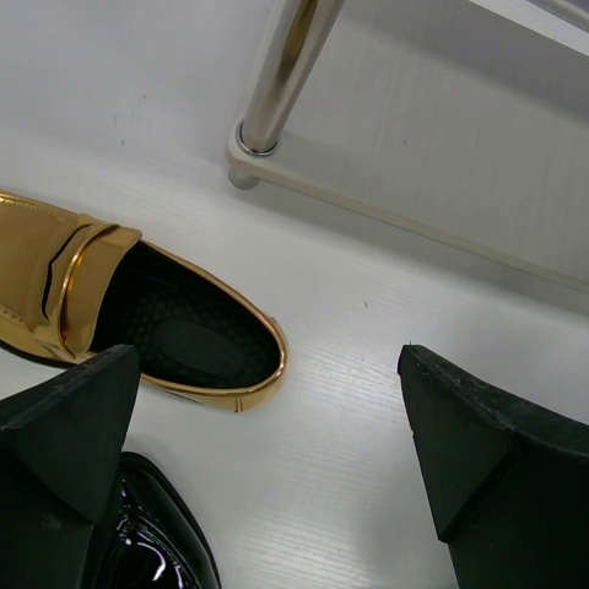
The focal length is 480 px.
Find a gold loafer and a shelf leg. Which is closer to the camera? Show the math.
Gold loafer: at (15, 264), depth ≈ 28.8 cm
Shelf leg: at (281, 74), depth ≈ 24.3 cm
Depths: 24.3 < 28.8
Answer: shelf leg
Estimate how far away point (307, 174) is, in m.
0.328
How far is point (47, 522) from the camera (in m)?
0.093
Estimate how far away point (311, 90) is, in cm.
33.8
